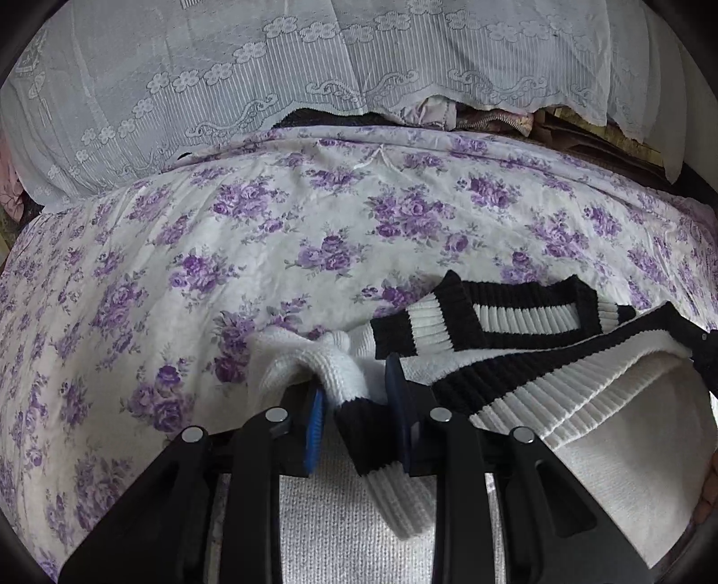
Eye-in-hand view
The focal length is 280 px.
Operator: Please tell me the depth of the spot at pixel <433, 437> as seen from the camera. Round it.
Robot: 7 centimetres
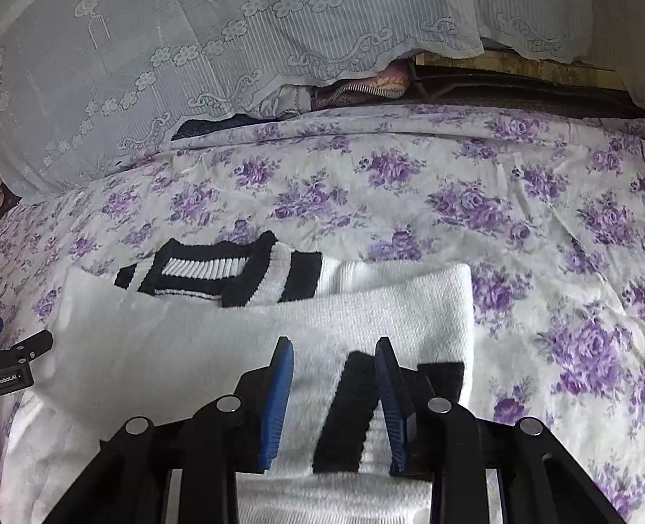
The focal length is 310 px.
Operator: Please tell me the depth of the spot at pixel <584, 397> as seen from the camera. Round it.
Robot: 11 centimetres
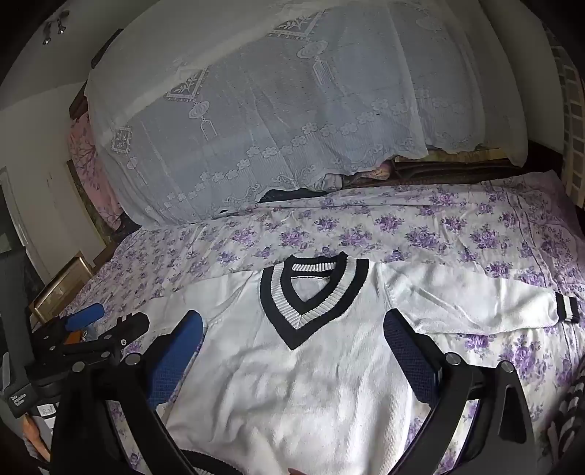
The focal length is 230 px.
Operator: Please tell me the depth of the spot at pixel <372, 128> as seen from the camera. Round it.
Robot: 55 centimetres
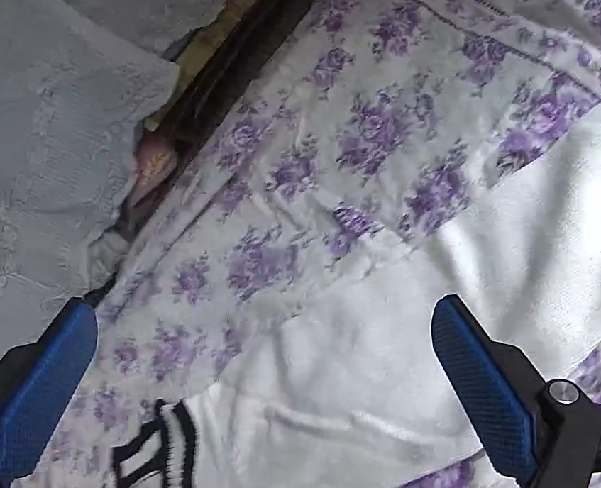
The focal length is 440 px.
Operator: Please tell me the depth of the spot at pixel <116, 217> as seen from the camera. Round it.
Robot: 63 centimetres
